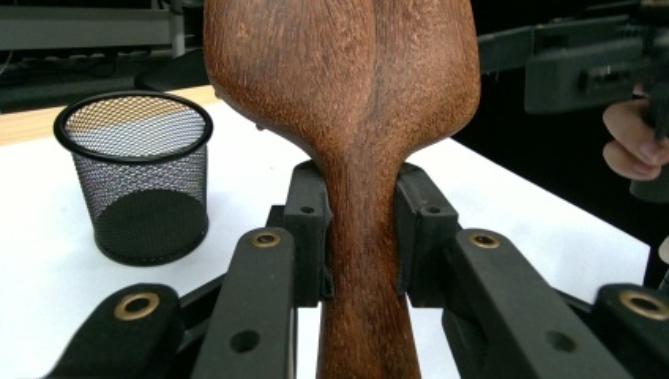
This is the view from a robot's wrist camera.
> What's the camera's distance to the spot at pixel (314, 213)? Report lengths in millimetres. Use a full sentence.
The spot at pixel (314, 213) is at a depth of 75 millimeters.
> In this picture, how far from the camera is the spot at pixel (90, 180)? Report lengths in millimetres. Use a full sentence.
The depth at the spot at pixel (90, 180) is 207 millimeters.
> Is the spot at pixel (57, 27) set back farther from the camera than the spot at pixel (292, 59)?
Yep.
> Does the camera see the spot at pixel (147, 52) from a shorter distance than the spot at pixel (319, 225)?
Nope.
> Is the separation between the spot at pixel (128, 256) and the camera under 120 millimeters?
Nope.
